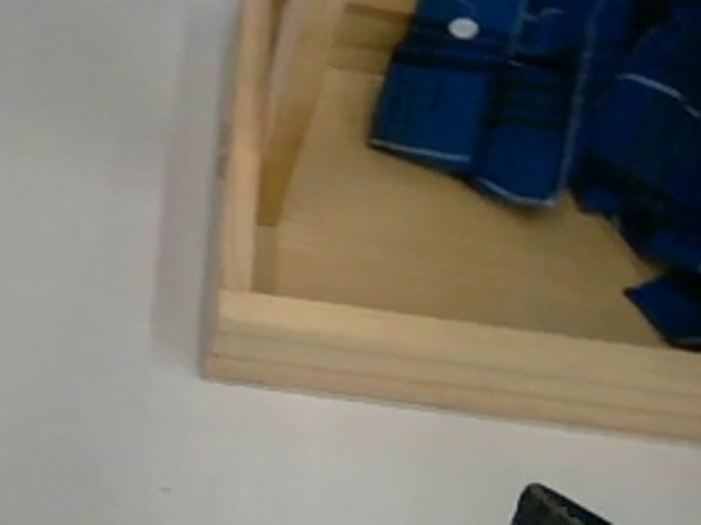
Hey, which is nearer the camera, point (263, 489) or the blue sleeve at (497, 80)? point (263, 489)
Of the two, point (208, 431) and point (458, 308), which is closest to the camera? point (208, 431)
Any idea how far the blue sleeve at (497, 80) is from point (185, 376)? 22.9 centimetres
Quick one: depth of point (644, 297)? 55.4 centimetres
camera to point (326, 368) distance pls 45.8 centimetres
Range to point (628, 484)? 48.7 centimetres
